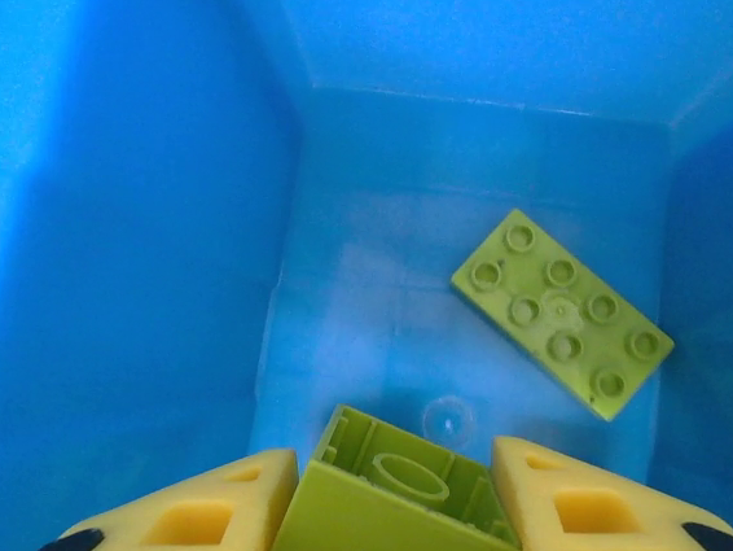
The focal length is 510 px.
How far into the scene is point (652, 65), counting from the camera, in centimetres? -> 14.3 cm, roughly.
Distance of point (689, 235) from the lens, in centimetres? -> Point (689, 235) sits about 14.6 cm away.
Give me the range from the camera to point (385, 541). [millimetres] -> Approximately 67 mm.
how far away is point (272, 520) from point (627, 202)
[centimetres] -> Roughly 14.9 cm.
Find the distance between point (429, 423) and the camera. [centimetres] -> I'd estimate 16.0 cm.
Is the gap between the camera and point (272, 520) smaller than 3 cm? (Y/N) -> N
